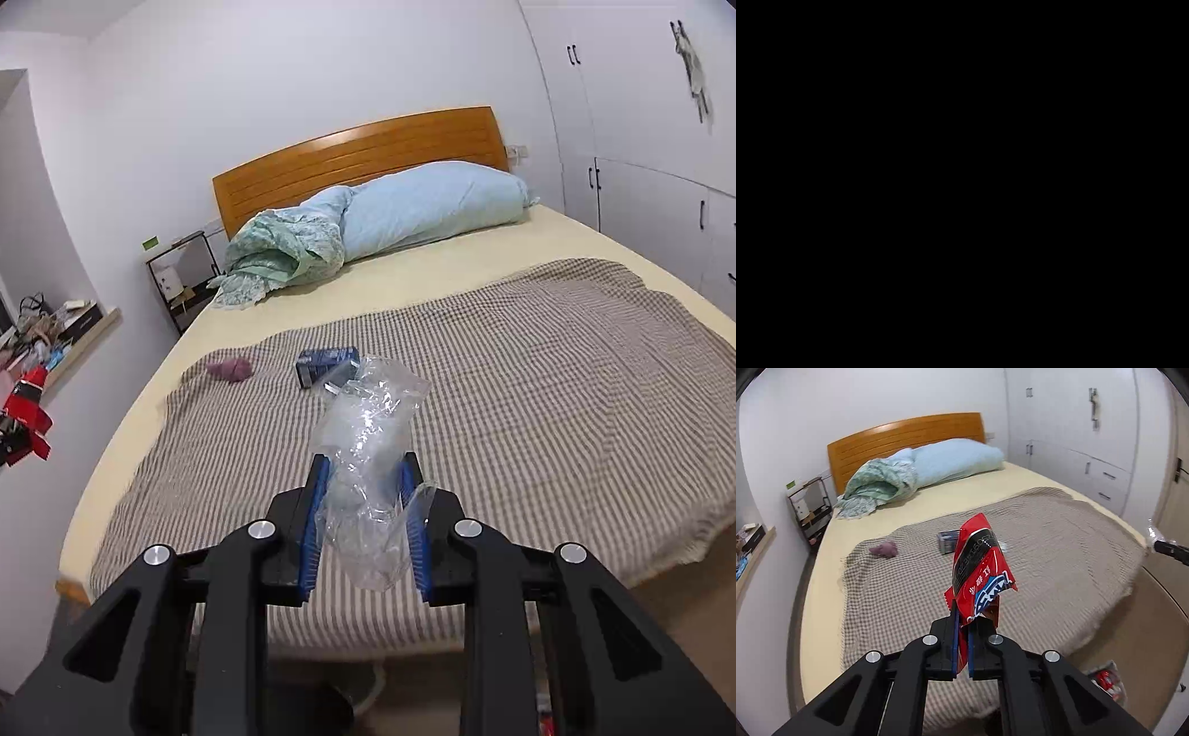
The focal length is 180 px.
For this image, is the camera closer to the red snack wrapper @ 979,573 or not, when compared with point 1036,614?
Answer:
yes
Of the two, point 985,452 and point 925,650, which one is farther back?
Answer:
point 985,452
Give me the depth of point 1030,441. Report lengths in centimeters. Number only.
Answer:
179.5
Need to know the nearer one: point 929,652 or point 932,450.
Answer:
point 929,652
Estimate depth: point 955,616. Report lengths in centimeters. Number only.
Answer:
9.9
Can you measure the red snack wrapper @ 979,573 to point 932,450? Report lengths in centimeters. Number only.
Answer:
154.0
Straight-line distance, point 929,652 to point 955,616? Report lengths in centimeters. Number only.
Answer:
2.8
